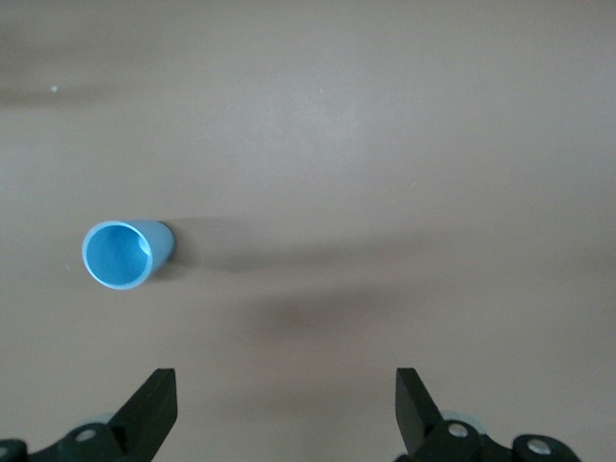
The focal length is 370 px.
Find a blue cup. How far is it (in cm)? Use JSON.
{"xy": [122, 252], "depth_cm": 49.2}
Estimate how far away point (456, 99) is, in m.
0.486
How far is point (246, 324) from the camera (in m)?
0.548
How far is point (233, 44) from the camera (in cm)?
47.6
